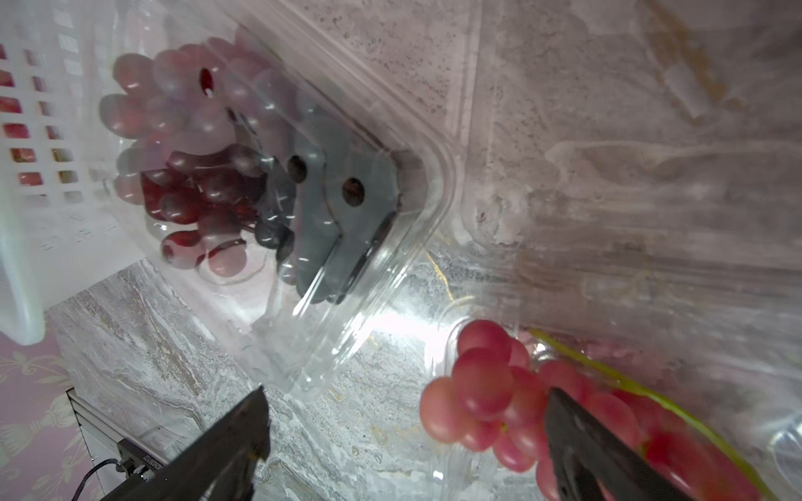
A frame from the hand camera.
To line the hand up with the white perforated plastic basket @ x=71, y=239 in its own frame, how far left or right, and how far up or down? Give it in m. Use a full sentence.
The in-plane displacement from the gripper axis to the white perforated plastic basket @ x=71, y=239 amounts to 0.183 m to the left and 0.022 m up.
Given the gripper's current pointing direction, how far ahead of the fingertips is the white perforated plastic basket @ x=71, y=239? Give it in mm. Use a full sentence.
Moving straight along its axis, the tool tip reaches the level of the white perforated plastic basket @ x=71, y=239 after 76 mm.
